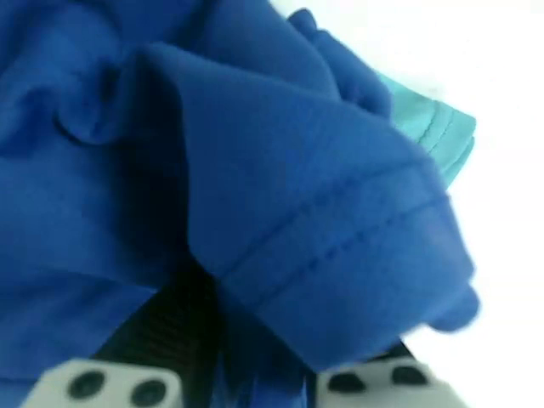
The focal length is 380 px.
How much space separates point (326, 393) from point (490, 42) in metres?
0.169

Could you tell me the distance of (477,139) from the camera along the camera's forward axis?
0.601 feet

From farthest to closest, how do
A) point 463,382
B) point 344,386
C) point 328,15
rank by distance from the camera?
point 463,382 > point 328,15 > point 344,386

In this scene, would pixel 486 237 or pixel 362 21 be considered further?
pixel 486 237

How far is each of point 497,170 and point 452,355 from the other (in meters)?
0.108

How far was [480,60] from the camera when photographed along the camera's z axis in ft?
0.565

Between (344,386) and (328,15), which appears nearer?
(344,386)

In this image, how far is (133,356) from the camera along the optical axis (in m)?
0.081

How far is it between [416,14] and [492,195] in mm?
96

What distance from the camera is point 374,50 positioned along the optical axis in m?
0.160

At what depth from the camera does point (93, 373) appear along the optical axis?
2.90 inches

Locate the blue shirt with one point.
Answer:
(280,195)

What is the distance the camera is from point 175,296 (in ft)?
0.334

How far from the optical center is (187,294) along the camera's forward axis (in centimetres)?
10.3

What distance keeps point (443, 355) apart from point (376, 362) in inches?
6.64

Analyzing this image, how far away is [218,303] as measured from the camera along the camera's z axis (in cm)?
10.3

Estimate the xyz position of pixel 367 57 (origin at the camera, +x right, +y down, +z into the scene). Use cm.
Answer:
(3.6, -6.1, 16.0)

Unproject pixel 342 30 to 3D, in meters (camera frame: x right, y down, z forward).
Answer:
(0.025, -0.070, 0.154)
